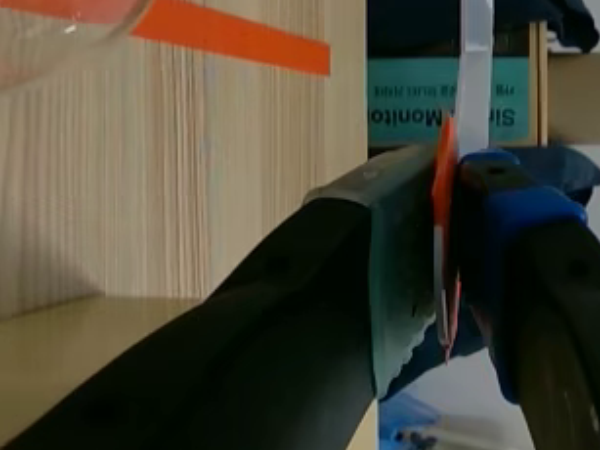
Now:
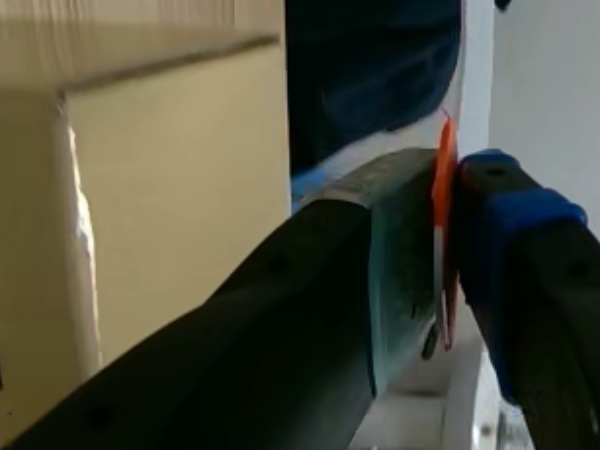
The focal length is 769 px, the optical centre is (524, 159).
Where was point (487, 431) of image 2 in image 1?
out of view
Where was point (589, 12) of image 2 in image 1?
out of view
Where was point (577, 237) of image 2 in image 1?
on the gripper
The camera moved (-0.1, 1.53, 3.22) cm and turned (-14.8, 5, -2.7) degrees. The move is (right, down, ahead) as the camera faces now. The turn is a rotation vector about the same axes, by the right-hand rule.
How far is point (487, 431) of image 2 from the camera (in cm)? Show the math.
In image 1: out of view, so can't triangulate
Depth ≈ 230.1 cm
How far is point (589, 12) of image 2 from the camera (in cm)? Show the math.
In image 1: out of view, so can't triangulate
Depth ≈ 137.5 cm
